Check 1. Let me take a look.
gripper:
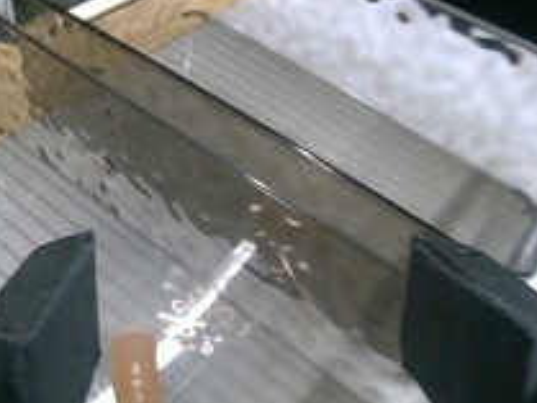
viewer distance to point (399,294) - 7 inches.
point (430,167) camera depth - 13 inches.
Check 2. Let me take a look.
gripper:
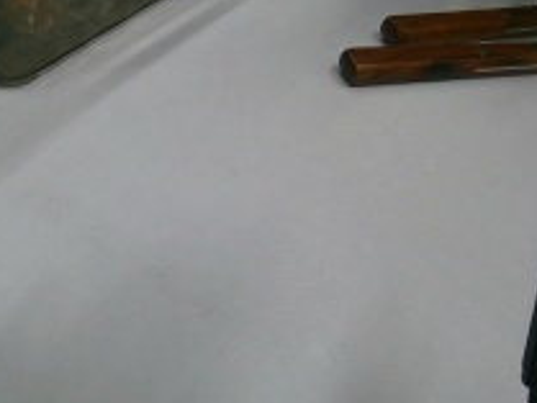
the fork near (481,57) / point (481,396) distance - 6 inches.
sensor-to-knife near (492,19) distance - 11 inches.
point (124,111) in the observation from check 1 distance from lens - 9 inches.
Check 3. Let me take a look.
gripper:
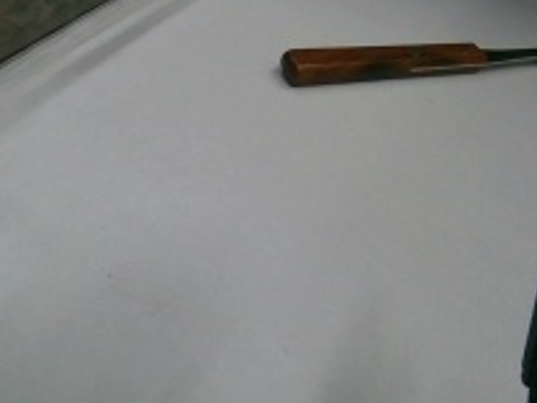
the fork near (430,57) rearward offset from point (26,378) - 5 inches.
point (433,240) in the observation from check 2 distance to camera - 7 inches.
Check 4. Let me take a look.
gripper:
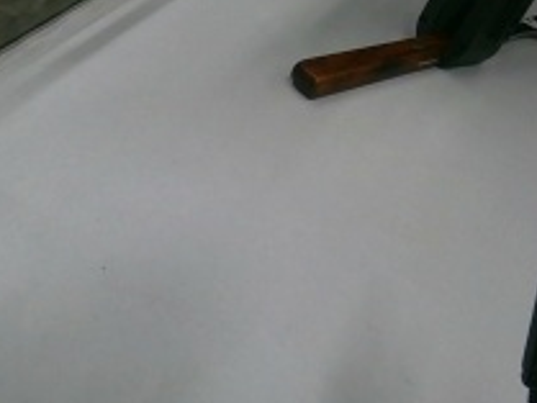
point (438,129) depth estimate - 9 inches.
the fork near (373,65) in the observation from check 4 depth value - 10 inches.
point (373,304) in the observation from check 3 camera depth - 7 inches.
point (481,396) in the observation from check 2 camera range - 6 inches.
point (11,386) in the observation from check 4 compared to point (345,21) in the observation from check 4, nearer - Point (11,386) in the observation from check 4.
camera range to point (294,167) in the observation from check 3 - 8 inches.
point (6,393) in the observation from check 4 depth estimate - 5 inches.
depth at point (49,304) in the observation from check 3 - 6 inches.
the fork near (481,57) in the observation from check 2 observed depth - 10 inches.
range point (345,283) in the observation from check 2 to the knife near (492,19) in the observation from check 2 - 7 inches.
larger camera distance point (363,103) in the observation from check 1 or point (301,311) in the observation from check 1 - Point (363,103) in the observation from check 1.
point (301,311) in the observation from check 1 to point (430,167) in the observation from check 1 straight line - 6 inches.
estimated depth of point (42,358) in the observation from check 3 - 5 inches.
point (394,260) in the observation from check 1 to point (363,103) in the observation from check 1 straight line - 8 inches.
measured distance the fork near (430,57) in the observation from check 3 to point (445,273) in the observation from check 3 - 5 inches.
